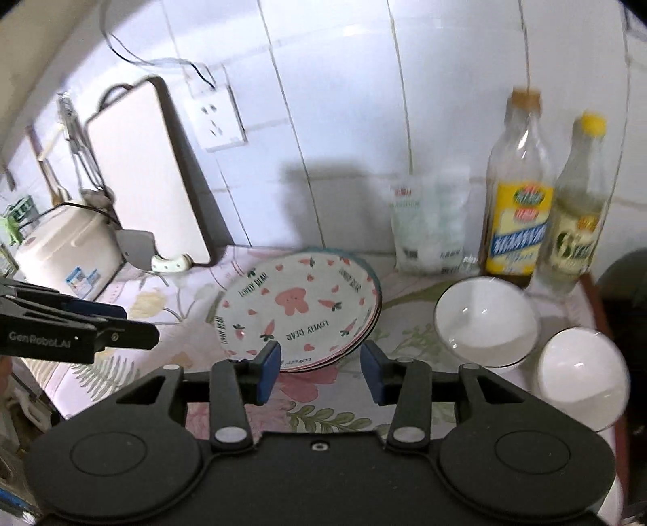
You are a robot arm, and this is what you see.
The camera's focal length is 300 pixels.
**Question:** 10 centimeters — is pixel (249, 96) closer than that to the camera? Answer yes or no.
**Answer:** no

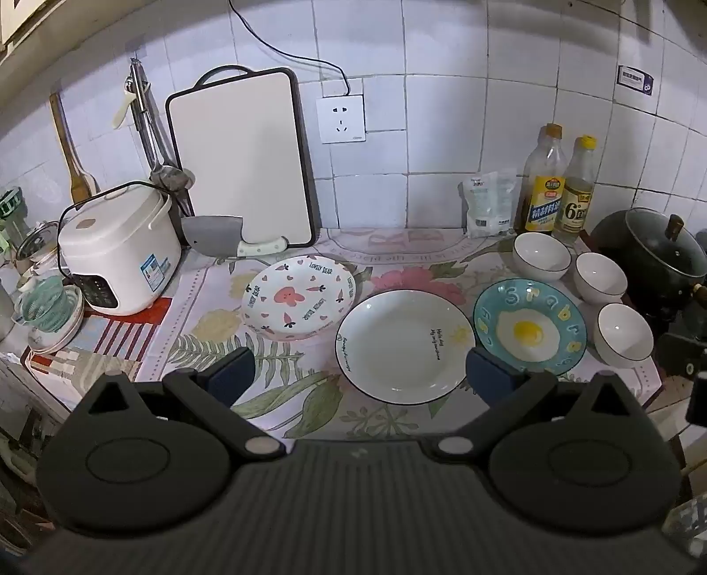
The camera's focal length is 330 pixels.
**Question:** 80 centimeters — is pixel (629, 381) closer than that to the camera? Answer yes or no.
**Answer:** yes

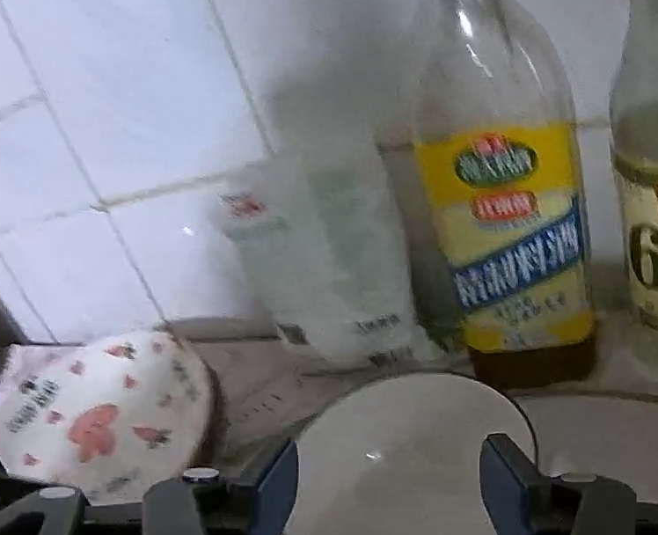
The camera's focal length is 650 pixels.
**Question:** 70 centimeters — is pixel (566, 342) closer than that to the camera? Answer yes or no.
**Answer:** yes

